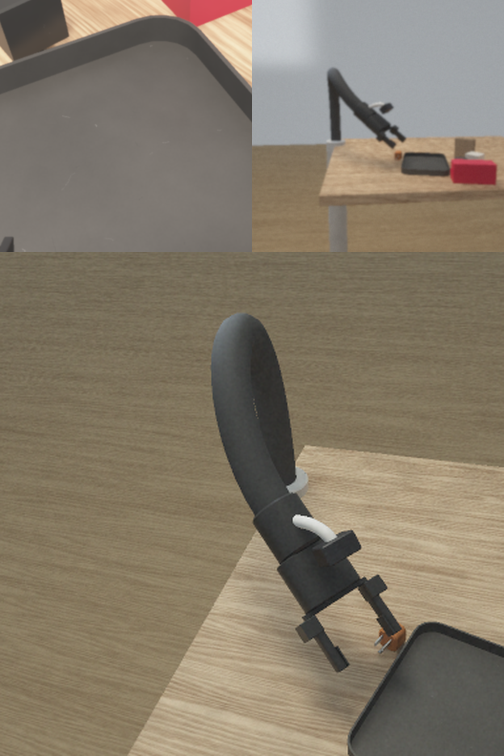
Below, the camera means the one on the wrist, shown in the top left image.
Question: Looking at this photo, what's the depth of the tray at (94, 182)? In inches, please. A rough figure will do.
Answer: approx. 9 in

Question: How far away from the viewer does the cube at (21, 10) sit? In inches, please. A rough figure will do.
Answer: approx. 10 in

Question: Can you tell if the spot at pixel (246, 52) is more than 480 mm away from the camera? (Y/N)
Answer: N

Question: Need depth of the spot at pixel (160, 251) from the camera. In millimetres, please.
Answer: approx. 197 mm

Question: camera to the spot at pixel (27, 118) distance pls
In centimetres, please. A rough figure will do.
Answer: approx. 25 cm

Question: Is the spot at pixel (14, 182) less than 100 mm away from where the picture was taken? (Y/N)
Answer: N

